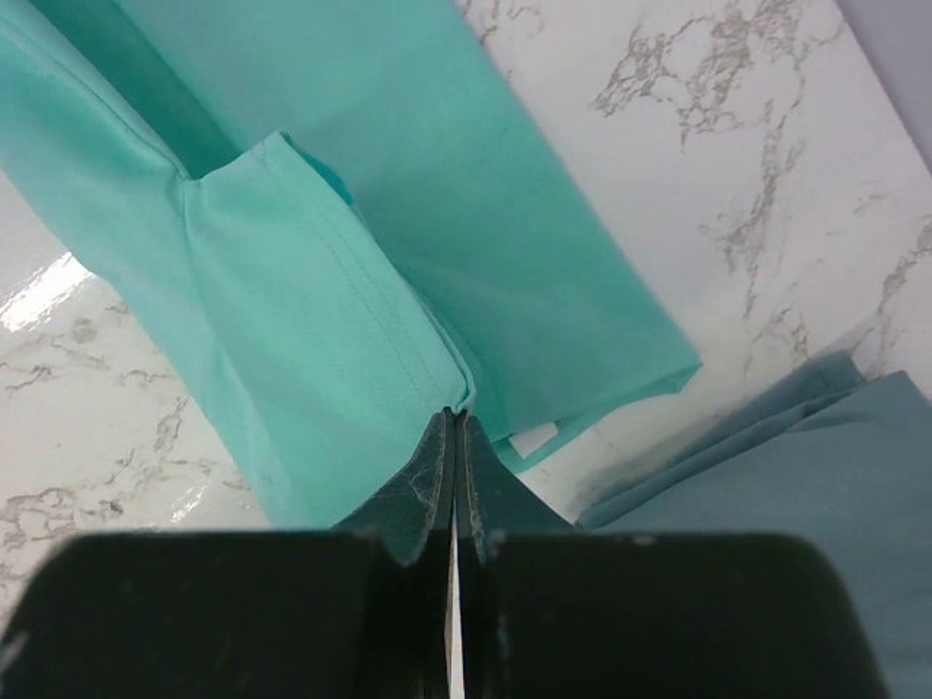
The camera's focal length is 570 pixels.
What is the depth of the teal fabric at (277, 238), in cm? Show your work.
Actual span ≈ 22.0 cm
Endpoints: (147, 329), (503, 81)
Span in the image = √((503 - 147)² + (329 - 81)²) = 434 px
Depth = focal length × actual span / span in the image = 570 × 22.0 / 434 = 28.9 cm
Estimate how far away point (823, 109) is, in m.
0.308
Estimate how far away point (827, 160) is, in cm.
31.2
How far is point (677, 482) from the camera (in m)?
0.302
